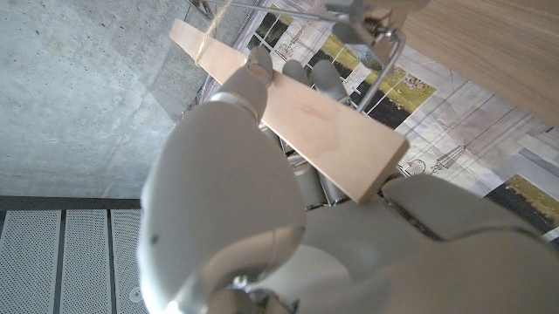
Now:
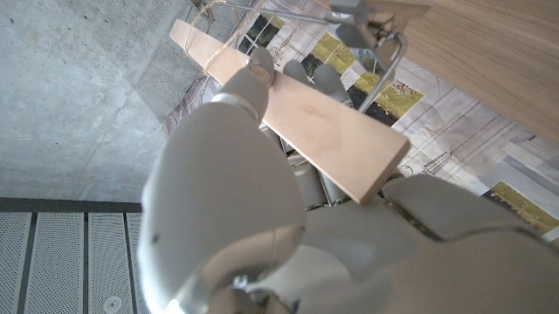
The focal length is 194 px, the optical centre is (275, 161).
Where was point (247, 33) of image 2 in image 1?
[256, 31]
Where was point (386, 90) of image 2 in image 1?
[398, 85]
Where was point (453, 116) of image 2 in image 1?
[467, 109]
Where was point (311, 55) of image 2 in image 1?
[321, 51]
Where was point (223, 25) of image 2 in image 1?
[231, 24]
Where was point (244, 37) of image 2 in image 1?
[253, 35]
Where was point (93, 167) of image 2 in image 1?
[113, 167]
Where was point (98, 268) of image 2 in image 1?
[122, 260]
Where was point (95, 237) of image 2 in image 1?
[118, 232]
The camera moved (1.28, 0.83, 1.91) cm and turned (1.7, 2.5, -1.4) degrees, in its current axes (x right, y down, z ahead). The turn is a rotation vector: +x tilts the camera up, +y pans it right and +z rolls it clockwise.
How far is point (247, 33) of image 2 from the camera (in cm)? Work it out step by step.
Match in image 1: (256, 31)
Lens distortion: small, but non-square pixels can throw off triangulation
Depth ≈ 83.3 cm
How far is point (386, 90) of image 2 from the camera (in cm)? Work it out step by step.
Match in image 1: (398, 85)
Lens distortion: small, but non-square pixels can throw off triangulation
Depth ≈ 46.8 cm
